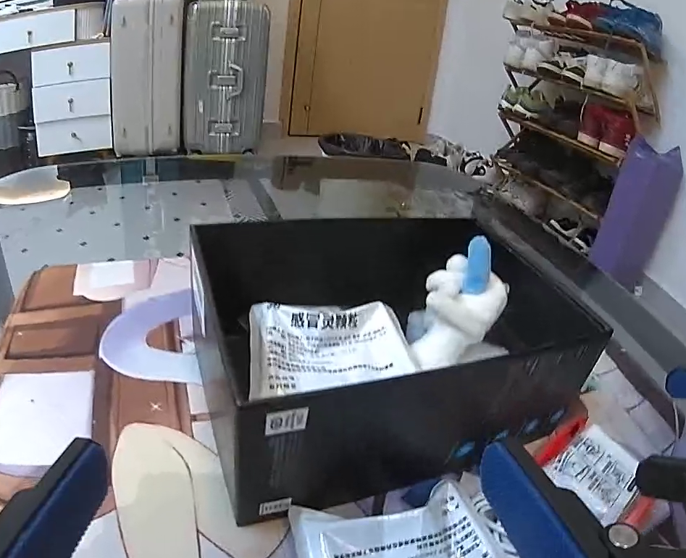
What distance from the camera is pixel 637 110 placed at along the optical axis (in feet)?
4.058

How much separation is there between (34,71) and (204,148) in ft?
2.738

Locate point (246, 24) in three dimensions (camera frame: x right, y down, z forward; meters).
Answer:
(-0.359, -1.037, 1.560)

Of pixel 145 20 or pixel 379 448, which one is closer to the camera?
pixel 379 448

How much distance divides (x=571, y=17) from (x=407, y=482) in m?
1.717

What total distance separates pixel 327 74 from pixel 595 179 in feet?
4.976

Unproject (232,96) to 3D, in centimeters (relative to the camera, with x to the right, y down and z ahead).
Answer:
(-43.9, -76.4, 170.3)

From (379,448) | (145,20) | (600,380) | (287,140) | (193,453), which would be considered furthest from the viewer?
(287,140)

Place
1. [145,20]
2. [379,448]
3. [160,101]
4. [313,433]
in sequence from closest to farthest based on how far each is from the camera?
[313,433] < [379,448] < [145,20] < [160,101]

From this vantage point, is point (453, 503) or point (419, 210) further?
point (419, 210)

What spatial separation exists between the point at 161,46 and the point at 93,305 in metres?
1.665

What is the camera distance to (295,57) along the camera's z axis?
2.184 metres

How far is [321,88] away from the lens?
2335 mm

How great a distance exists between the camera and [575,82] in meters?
1.341

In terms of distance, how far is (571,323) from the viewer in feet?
0.674

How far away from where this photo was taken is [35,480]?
0.469 ft

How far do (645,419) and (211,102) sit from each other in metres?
1.826

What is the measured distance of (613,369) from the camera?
285mm

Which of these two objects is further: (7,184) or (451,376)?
(7,184)

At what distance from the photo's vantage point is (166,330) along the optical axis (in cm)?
24.6

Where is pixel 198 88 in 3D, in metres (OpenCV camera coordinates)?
(-0.575, -0.798, 1.648)

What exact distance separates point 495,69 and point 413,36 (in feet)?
1.833

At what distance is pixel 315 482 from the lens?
151 mm
